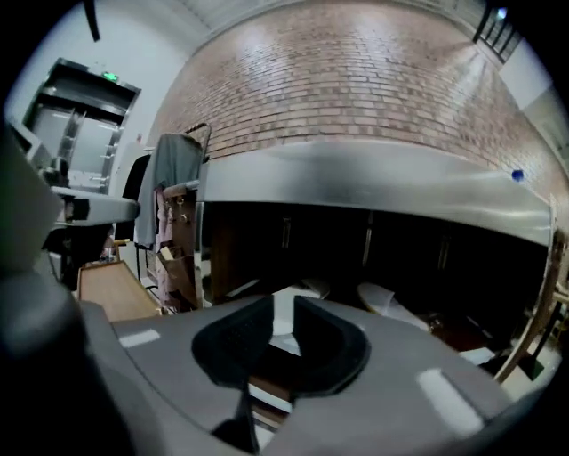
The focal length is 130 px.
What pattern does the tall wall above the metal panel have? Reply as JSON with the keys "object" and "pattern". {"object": "wall", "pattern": "brick"}
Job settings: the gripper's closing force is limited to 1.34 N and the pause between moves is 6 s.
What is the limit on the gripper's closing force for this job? The gripper's closing force is limited to 1.34 N.
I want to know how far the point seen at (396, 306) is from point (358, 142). approx 36.0 centimeters
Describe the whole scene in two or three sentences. The view is a wide fisheye image of an indoor room, with dark gripper parts in the foreground and a long, dark open space under a shiny metal panel beyond them. Clothes hang on a rack to the left, near a doorway with a green lit sign above it. A tall wall rises behind the metal panel under a bright ceiling.
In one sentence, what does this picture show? It shows a fisheye view from a gripper in an indoor room, facing a long metal-fronted unit with a clothes rack to its left.
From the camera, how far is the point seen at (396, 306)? About 24.1 centimeters from the camera.
